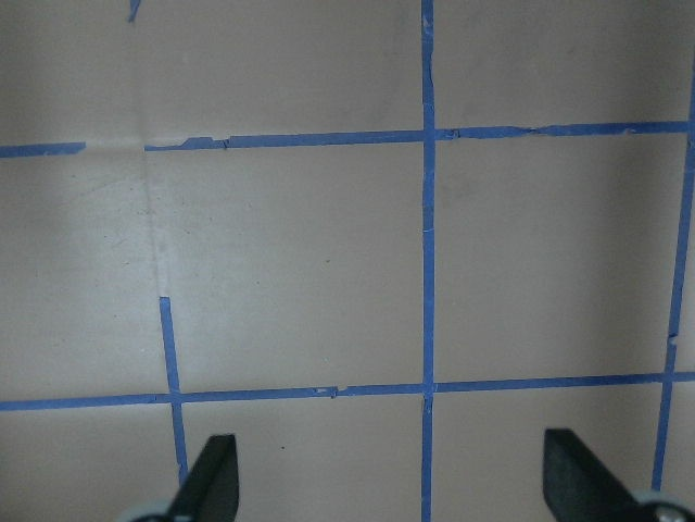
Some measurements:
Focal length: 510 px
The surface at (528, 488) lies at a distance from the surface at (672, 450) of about 0.15 m.
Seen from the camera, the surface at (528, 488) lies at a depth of 0.52 m.
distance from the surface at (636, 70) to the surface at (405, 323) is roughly 0.30 m
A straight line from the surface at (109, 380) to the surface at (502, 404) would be 0.38 m long.
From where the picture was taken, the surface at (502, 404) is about 0.50 m away.
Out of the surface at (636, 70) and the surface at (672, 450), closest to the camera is the surface at (636, 70).
